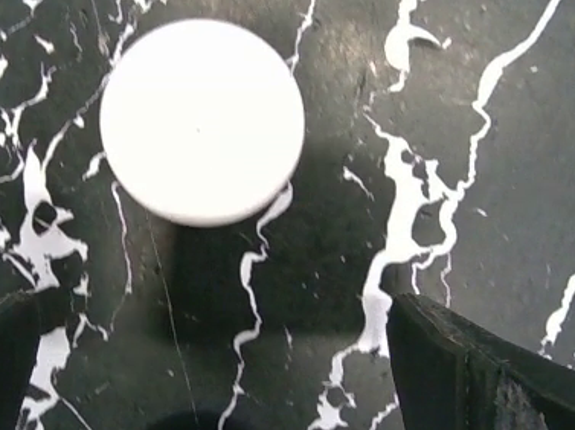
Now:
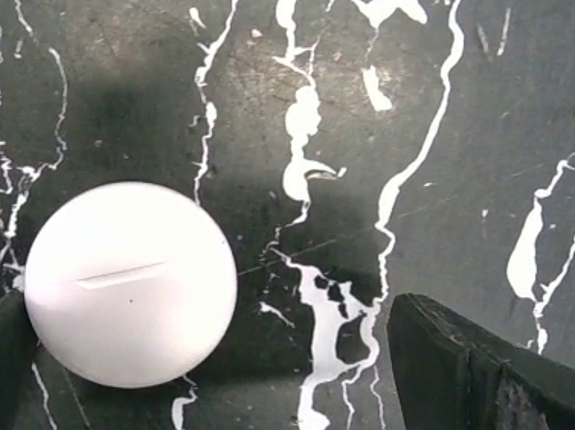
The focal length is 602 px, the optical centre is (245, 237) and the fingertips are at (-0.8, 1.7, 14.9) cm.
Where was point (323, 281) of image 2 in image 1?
[409, 156]
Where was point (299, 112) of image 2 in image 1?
out of view
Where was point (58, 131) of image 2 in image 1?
out of view
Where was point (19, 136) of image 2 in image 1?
out of view
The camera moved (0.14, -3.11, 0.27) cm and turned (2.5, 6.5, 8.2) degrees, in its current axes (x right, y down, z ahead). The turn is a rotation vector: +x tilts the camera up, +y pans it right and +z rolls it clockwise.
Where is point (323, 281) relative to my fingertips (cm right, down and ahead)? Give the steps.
In image 1: (409, 156)
Lens distortion: small
Without the rotation = (409, 156) rotated by (-2.5, -6.5, -8.2) degrees = (326, 167)
Disparity in y = 167 - 281 = -114 px
Pixels from centre = 167 - 237 = -70 px
Depth = (focal length · move down - pixels from centre · move ahead) / disparity = (602 · (-3.11) - (-70) · 0.27) / (-114) = (-1872.22 - (-18.9)) / (-114) = -1853.32 / (-114) = 16.3 cm
Right of the camera = (x - centre x) · depth / focal length = (323 - 245) · 16.3 / 602 = 2.1 cm
Down from the camera = (y - centre y) · depth / focal length = (281 - 237) · 16.3 / 602 = 1.2 cm
Offset = (right, down, depth) - fingertips = (2.1, 1.2, 16.3) - (-0.8, 1.7, 14.9) = (2.9, -0.5, 1.4) cm
Between the fingers? maybe
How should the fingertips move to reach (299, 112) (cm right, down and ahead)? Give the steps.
In image 1: out of view, so can't triangulate
Depth by eye ≈ 15.0 cm
Right of the camera = (x - centre x) · depth / focal length = (299 - 245) · 15.0 / 602 = 1.3 cm
Down from the camera = (y - centre y) · depth / focal length = (112 - 237) · 15.0 / 602 = -3.1 cm
Offset = (right, down, depth) - fingertips = (1.3, -3.1, 15.0) - (-0.8, 1.7, 14.9) = (2.1, -4.8, 0.1) cm
Between the fingers? no
